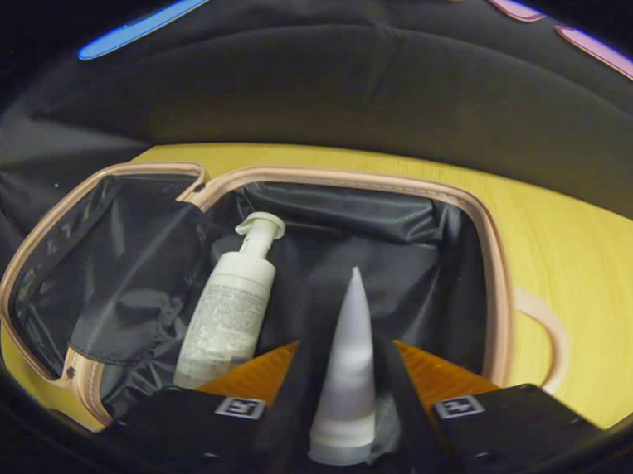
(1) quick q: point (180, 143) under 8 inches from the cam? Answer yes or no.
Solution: no
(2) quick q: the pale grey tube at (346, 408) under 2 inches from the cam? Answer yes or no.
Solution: no
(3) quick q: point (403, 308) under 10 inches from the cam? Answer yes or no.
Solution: yes
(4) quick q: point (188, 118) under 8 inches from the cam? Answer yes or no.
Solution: no
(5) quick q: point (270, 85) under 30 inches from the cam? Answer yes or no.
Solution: yes
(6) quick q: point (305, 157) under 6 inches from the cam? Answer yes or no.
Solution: no
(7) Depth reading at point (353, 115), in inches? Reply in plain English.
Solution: The camera is 12.6 inches from point (353, 115).
